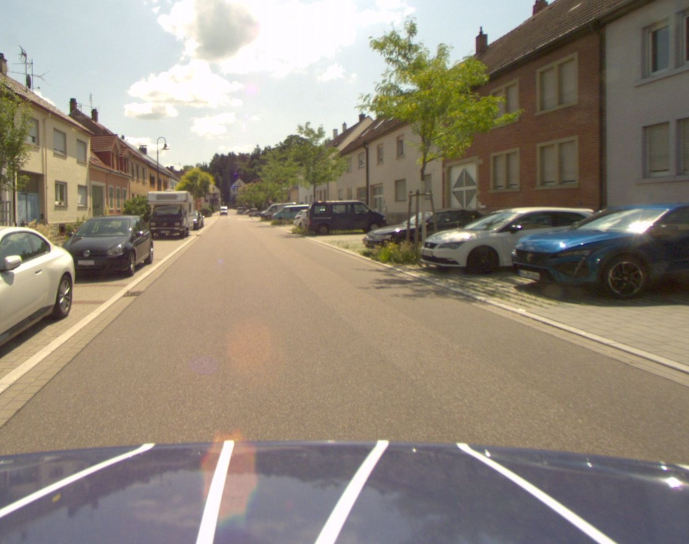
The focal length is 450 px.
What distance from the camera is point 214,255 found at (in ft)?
53.0

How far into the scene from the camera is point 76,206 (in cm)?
2394

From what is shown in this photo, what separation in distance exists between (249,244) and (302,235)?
6.52m

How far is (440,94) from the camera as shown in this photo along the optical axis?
10848mm

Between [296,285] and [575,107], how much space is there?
13363 mm

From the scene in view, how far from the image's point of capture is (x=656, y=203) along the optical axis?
15.4 meters

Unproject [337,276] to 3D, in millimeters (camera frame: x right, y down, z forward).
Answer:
(-319, 77, 11417)

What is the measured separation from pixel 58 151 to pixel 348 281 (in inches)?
787

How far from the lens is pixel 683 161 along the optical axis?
14717 mm

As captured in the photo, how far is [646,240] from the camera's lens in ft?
28.7

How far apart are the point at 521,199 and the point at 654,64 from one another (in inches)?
267

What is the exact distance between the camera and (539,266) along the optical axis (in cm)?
882

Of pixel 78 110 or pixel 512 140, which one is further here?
pixel 78 110

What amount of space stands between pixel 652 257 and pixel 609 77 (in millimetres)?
10338

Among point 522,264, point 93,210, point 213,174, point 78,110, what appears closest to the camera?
point 522,264

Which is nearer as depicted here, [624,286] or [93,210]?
[624,286]

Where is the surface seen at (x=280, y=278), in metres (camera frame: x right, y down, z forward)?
(-1.61, 0.15, 10.79)

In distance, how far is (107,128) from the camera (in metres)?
43.0

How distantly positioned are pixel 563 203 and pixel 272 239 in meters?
12.5

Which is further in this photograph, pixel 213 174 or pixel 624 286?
pixel 213 174

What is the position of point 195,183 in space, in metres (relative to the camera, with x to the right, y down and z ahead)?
(-16.15, -9.29, 45.92)

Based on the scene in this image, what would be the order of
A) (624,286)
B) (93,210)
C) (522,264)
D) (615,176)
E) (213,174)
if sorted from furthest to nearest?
(213,174)
(93,210)
(615,176)
(522,264)
(624,286)

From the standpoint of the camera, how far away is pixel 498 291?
32.2 feet
